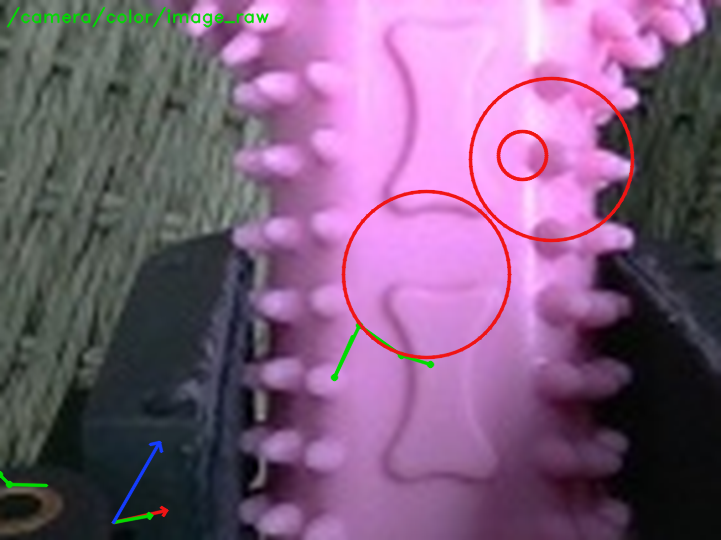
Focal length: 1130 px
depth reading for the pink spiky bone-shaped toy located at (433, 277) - 2.9 inches
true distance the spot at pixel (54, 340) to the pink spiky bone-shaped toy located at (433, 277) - 5.1 inches
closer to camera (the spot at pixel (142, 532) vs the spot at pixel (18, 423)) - the spot at pixel (142, 532)
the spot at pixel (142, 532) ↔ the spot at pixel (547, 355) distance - 1.1 inches
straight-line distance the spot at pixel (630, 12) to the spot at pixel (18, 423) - 5.6 inches
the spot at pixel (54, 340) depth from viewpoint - 7.5 inches
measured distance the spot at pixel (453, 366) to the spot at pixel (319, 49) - 0.9 inches
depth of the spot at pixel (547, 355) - 3.0 inches
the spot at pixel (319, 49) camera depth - 2.9 inches
